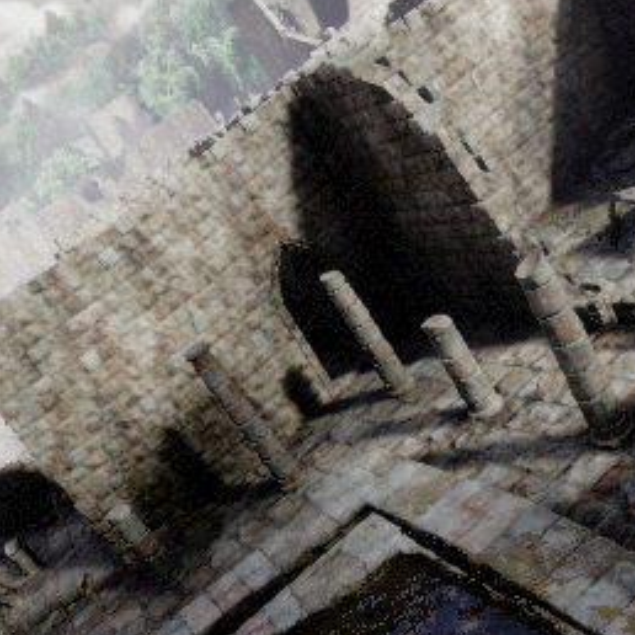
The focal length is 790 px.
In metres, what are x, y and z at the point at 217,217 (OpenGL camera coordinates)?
(-2.45, 2.27, -19.99)

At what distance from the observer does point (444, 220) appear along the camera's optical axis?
60.2 feet

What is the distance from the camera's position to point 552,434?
1378cm

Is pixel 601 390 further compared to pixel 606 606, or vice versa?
pixel 601 390

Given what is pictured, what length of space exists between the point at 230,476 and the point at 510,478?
907 cm

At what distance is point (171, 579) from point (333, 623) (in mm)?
5173

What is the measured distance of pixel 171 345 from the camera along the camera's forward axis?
19.6 meters

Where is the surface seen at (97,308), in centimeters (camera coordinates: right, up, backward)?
(-516, 7, -1870)

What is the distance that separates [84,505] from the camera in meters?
18.4

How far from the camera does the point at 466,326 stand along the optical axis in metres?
20.1

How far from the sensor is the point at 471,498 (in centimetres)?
1282

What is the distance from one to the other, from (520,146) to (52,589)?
1802 centimetres

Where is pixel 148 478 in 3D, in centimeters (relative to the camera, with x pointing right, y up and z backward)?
(-426, -415, -1941)

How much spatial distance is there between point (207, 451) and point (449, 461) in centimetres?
738

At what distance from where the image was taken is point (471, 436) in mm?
15308

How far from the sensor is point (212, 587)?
15.1 metres

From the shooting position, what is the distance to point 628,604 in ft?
30.2

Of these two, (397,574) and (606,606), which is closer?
(606,606)

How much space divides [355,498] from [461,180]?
6.90 meters

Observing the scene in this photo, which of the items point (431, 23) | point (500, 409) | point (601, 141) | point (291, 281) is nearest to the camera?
point (500, 409)

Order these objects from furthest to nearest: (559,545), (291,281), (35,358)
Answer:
(291,281)
(35,358)
(559,545)

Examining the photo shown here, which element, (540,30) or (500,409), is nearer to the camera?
(500,409)

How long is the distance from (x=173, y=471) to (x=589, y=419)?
36.1ft
